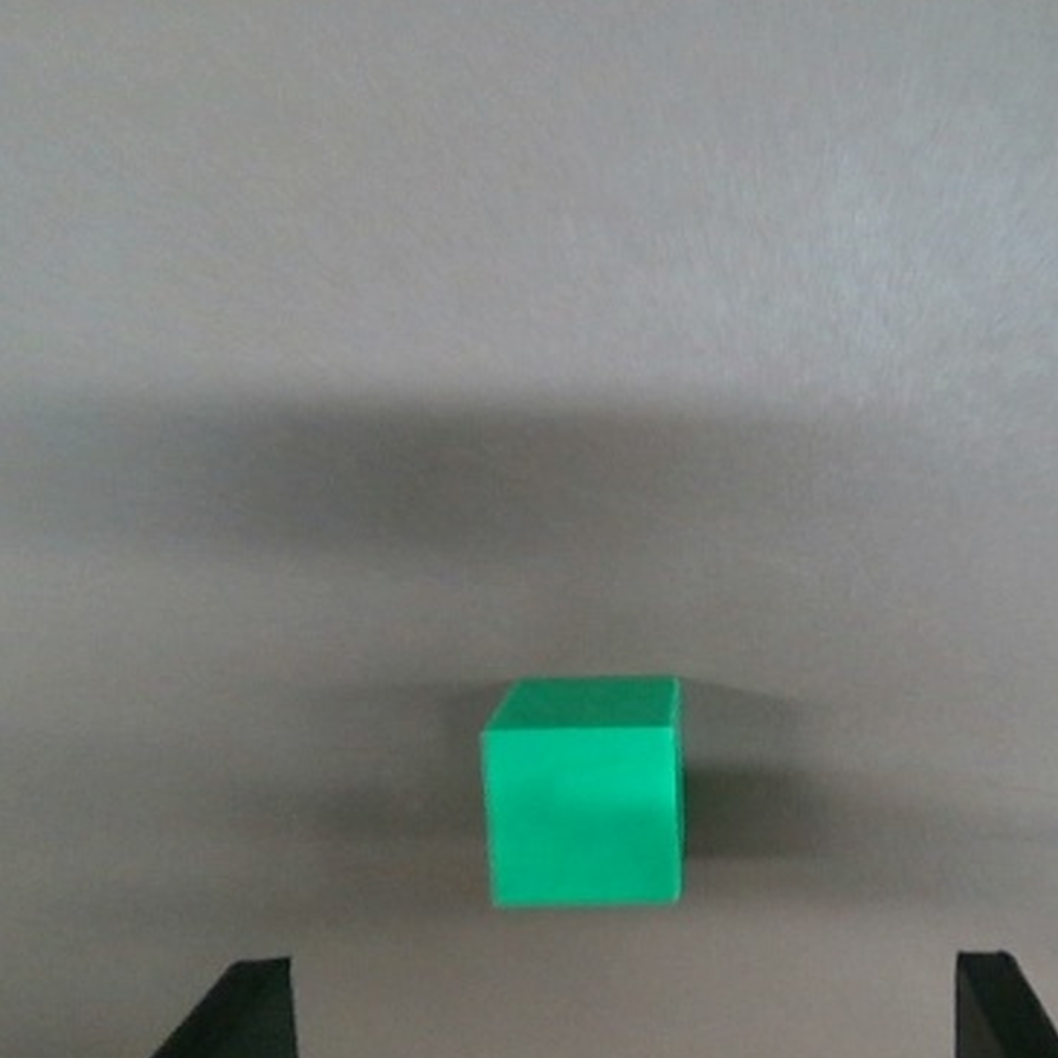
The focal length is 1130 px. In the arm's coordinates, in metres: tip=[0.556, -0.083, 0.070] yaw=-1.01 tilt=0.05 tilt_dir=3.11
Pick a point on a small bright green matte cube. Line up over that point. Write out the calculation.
Small bright green matte cube: pixel (581, 752)
Spot straight below the gripper: (644, 860)
Gap right in the image ~ -0.012 m
Gap up in the image ~ 0.020 m
Image right, in the arm's axes = (cos(yaw), sin(yaw)) = (cos(-1.01), sin(-1.01)) = (0.532, -0.847)
Image up, in the arm's axes = (-sin(yaw), cos(yaw)) = (0.847, 0.532)
Move = gap right * image right + gap up * image up = -0.012 * (0.532, -0.847) + 0.020 * (0.847, 0.532) = (0.011, 0.021) m
New position = tip + move = (0.556, -0.083) + (0.011, 0.021) = (0.567, -0.062) m
Distance to move = sqrt(0.011**2 + 0.021**2) = 0.024 m
Lined up already (within 0.02 m)? 0.024 >= 0.02, so no
